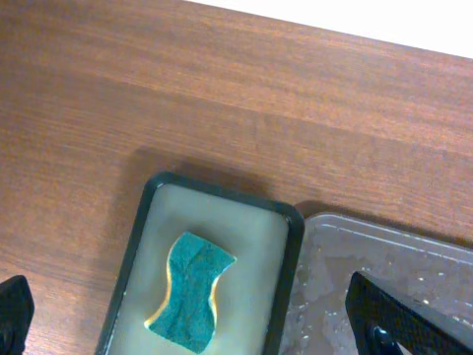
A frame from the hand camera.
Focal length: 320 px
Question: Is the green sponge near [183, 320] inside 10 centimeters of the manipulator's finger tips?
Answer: No

